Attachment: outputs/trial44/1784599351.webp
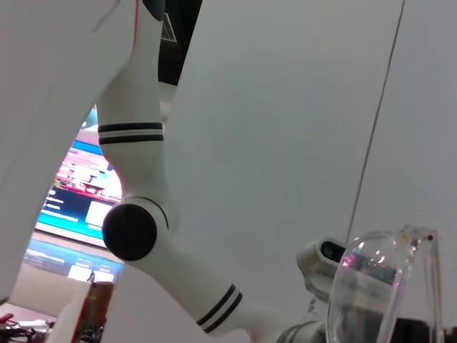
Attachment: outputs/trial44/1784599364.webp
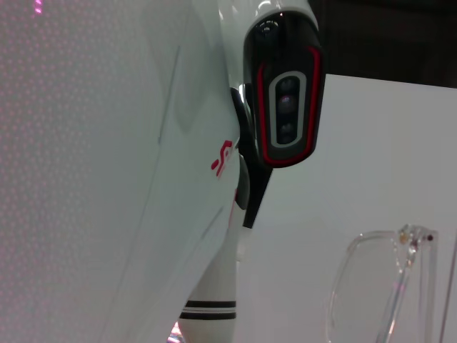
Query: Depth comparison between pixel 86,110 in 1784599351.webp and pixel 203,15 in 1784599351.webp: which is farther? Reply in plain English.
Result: pixel 203,15 in 1784599351.webp
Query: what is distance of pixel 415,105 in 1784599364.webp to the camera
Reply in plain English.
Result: Roughly 95.0cm from the viewpoint.
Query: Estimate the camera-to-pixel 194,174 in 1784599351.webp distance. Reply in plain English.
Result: I'd say 81.2cm.
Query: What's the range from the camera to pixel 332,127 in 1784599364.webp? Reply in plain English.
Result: The depth is 96.8cm.
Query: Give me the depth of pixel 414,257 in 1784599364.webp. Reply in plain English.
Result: Its depth is about 81.0cm.
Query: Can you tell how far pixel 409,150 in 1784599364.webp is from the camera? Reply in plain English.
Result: About 90.8cm.
